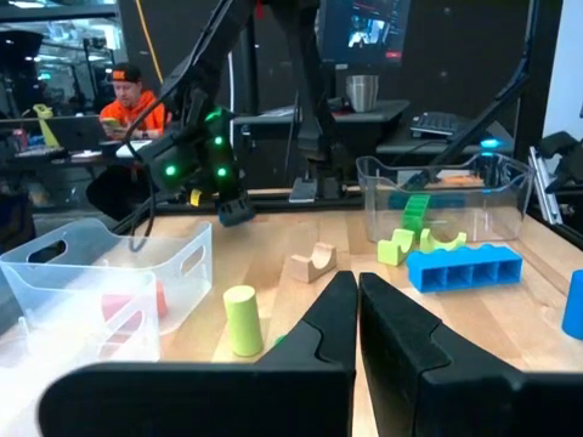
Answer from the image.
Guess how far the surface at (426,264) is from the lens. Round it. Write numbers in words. Forty-five centimetres.
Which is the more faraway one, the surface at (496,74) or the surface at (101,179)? The surface at (101,179).
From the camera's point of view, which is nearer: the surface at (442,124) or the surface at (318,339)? The surface at (318,339).
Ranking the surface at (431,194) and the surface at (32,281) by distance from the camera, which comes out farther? The surface at (431,194).
